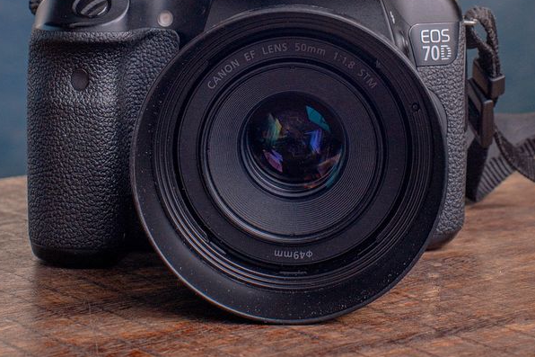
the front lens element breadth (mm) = 29
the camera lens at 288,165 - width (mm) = 89
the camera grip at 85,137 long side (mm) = 72
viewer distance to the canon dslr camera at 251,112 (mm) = 469
